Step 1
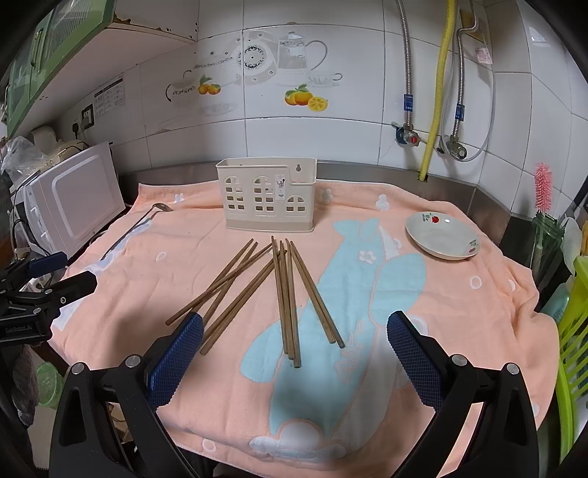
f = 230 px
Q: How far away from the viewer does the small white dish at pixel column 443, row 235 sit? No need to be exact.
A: 17 inches.
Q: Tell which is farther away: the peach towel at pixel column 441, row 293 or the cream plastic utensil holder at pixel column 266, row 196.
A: The cream plastic utensil holder.
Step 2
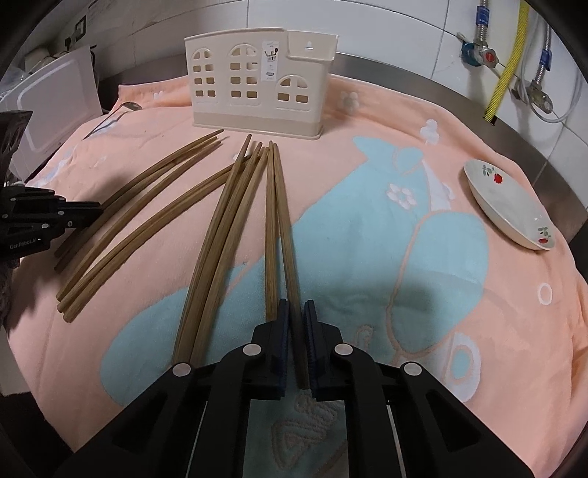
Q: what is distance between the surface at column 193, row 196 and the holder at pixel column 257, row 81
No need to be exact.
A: 6 inches.
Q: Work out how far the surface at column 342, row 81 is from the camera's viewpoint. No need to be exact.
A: 11 inches.
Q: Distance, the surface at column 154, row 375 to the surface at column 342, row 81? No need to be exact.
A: 16 inches.
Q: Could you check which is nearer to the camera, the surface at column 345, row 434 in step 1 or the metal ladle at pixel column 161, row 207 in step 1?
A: The surface at column 345, row 434 in step 1.
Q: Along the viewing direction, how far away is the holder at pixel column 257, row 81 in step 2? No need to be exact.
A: 8 inches.
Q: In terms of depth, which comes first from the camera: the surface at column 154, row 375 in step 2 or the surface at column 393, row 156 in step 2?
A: The surface at column 154, row 375 in step 2.
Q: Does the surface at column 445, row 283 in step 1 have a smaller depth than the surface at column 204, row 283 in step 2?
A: No.
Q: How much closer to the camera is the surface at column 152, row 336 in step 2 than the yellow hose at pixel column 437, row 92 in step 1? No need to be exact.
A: 9 inches.
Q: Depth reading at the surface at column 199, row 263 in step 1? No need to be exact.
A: 15 inches.
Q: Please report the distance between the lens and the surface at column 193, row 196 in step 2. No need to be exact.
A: 7 inches.
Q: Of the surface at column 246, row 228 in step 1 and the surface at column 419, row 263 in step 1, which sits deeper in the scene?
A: The surface at column 246, row 228 in step 1.
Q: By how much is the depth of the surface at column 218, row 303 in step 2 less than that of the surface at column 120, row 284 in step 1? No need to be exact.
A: 8 inches.
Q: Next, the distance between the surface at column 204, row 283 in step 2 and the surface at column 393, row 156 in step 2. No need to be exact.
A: 11 inches.
